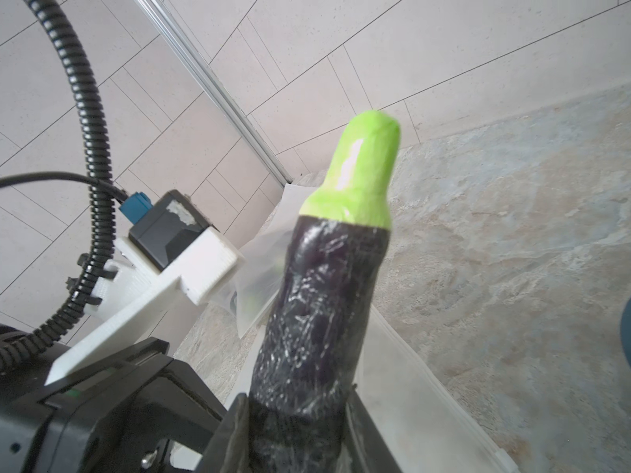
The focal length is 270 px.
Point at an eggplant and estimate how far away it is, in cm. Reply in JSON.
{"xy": [303, 373], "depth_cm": 7.2}
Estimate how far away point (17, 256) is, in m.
0.498
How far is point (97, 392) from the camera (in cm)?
11.0
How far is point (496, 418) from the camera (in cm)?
20.2
